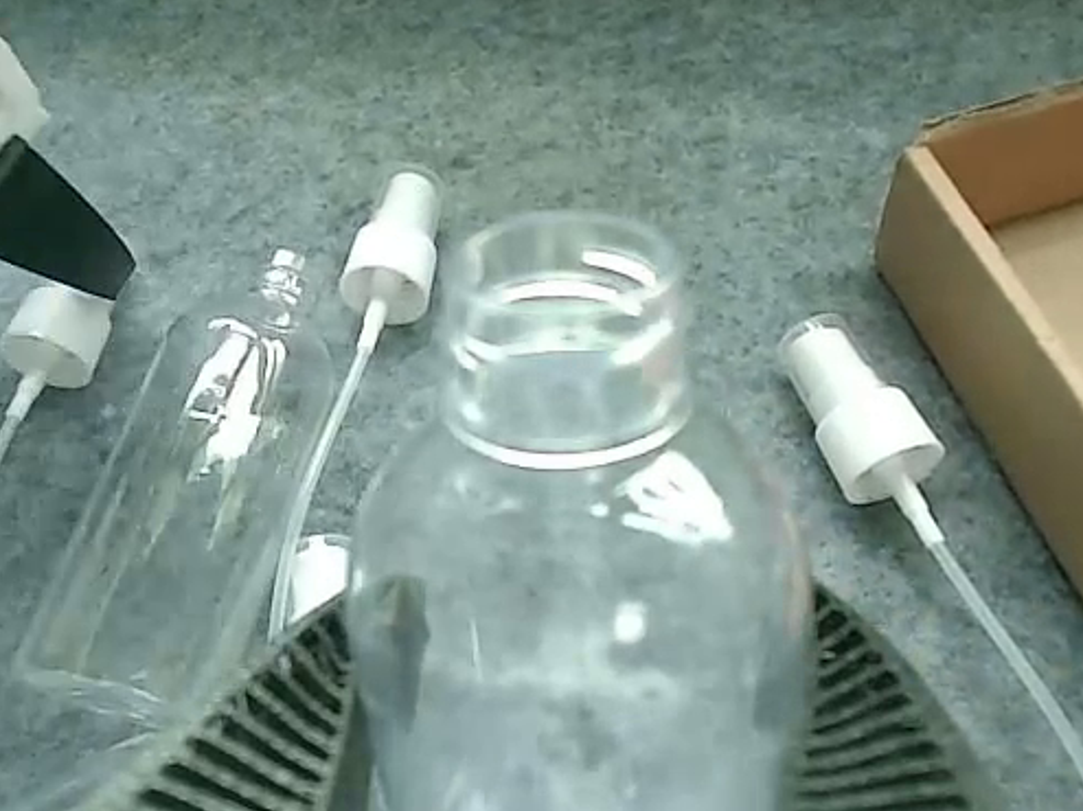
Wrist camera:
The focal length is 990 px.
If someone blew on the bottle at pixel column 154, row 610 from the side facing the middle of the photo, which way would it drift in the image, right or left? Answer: Left.
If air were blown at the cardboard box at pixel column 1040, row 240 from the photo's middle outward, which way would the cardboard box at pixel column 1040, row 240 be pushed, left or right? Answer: Right.
